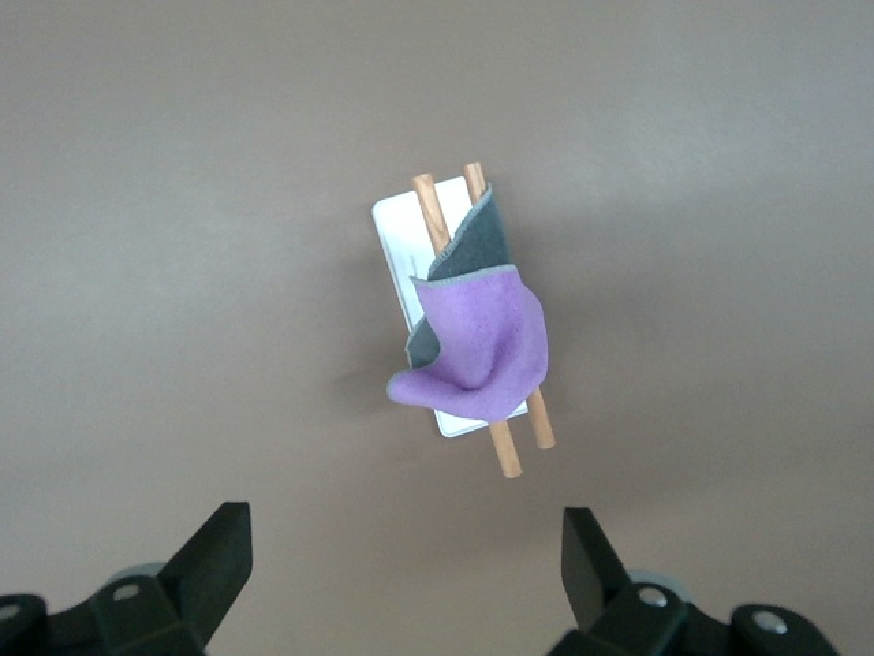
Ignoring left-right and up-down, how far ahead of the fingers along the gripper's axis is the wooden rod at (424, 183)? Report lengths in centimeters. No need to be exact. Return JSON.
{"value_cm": 23}
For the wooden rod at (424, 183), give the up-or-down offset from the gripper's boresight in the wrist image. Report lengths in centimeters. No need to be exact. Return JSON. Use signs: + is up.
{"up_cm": 15}
